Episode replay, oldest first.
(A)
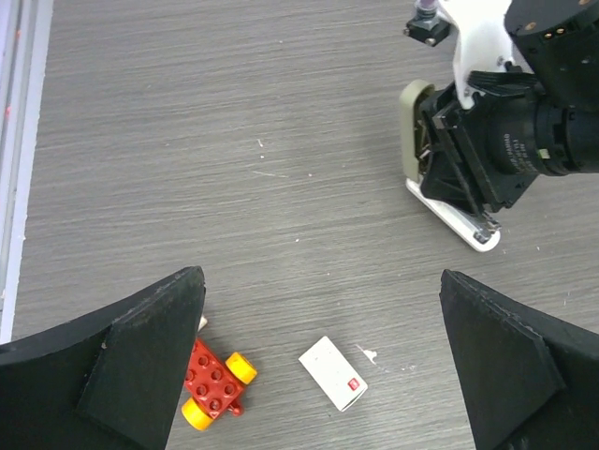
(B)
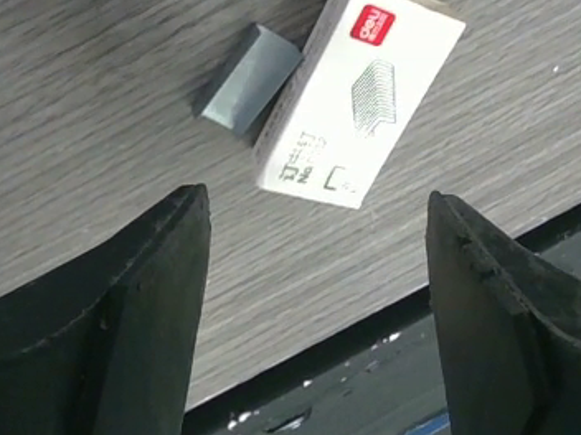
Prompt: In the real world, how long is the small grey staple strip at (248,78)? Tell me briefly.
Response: The span of the small grey staple strip at (248,78) along its longest direction is 2.6cm.

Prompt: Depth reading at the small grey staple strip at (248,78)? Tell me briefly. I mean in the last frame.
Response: The estimated depth of the small grey staple strip at (248,78) from the camera is 16.8cm.

